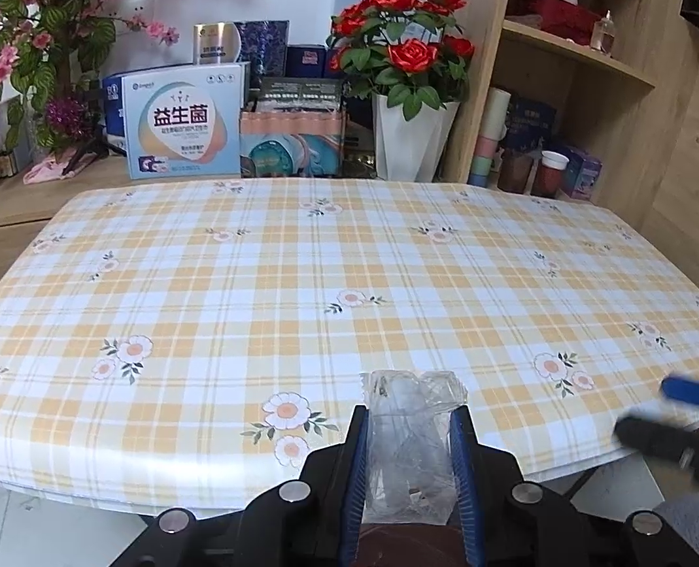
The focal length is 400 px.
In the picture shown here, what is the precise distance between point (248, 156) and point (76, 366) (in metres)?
0.518

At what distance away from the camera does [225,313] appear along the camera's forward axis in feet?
1.348

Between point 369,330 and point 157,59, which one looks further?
point 157,59

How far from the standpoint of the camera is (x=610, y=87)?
77.6cm

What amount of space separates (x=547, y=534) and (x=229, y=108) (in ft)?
2.735

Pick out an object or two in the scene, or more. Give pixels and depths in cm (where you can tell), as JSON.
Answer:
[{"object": "crumpled clear plastic wrapper", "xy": [409, 447]}, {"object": "yellow plaid floral cloth", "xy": [346, 284], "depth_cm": 46.7}]

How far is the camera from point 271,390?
1.092 feet

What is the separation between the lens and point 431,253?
541mm

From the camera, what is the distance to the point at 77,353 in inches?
13.51

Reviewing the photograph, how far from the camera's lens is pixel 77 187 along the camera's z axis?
0.764 m

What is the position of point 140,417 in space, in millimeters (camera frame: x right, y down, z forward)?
(-181, 107, 295)

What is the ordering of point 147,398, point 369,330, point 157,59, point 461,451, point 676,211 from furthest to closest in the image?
point 157,59, point 676,211, point 369,330, point 147,398, point 461,451

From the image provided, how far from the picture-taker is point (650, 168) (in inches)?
29.46

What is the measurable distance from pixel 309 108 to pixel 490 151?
1.282 feet

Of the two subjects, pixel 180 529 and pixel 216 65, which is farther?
pixel 216 65

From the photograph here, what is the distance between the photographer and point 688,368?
1.242 ft

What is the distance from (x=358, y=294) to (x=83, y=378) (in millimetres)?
311

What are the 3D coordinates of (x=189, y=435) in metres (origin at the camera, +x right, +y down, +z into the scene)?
(-0.131, 0.117, 0.287)
